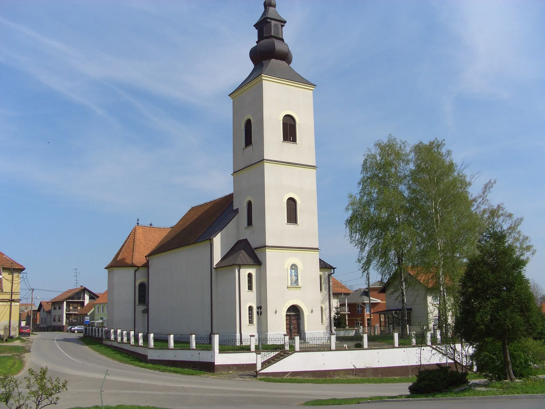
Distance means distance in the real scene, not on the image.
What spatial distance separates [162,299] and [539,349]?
26155 millimetres

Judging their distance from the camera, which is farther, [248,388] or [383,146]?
[383,146]

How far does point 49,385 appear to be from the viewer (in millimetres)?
21578

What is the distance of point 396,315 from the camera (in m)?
49.0

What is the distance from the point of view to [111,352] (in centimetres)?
3525

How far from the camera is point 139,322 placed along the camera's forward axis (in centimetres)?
4309

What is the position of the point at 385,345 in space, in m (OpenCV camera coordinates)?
(5.52, 6.89, 26.56)

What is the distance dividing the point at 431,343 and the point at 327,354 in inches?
246

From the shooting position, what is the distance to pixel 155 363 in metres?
29.0

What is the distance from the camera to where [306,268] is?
31.5 metres

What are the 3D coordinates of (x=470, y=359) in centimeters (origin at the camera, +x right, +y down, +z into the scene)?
(702, 551, 1931)

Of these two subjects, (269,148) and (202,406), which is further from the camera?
(269,148)

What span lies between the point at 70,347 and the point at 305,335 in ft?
63.4

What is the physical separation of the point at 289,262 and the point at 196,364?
8.28 metres

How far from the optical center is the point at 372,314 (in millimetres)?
66938

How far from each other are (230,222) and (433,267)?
12.4 metres

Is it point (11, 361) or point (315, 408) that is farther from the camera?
point (11, 361)

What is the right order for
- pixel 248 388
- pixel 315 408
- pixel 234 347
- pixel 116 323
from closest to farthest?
pixel 315 408 → pixel 248 388 → pixel 234 347 → pixel 116 323

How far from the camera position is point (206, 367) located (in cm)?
2477

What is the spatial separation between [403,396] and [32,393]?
1032cm

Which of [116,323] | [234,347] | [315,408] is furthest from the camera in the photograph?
[116,323]

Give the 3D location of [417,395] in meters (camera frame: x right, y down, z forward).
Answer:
(4.20, 5.55, 15.78)

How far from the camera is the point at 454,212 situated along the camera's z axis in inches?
1278
